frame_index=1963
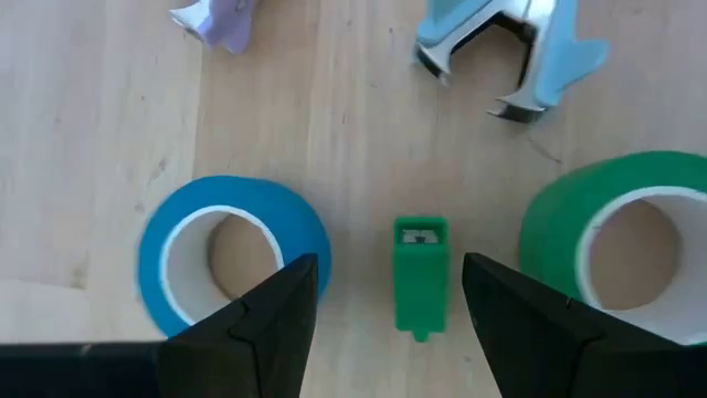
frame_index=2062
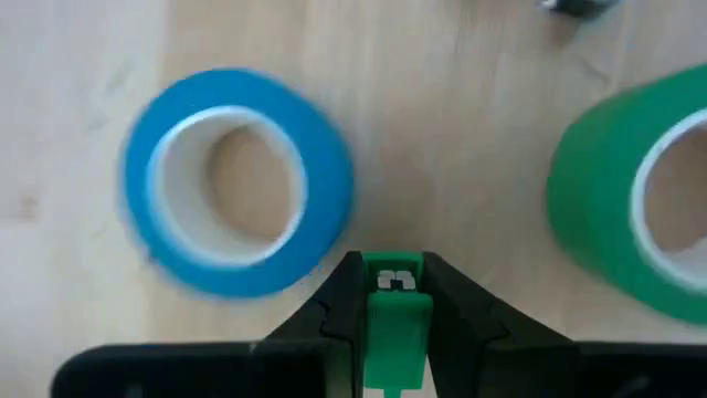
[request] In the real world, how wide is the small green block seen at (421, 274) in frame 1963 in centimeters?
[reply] about 1.6 cm
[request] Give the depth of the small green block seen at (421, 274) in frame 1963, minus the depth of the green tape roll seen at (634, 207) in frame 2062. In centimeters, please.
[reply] 2.4 cm
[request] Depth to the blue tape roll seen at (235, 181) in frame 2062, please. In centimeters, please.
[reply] about 12.0 cm
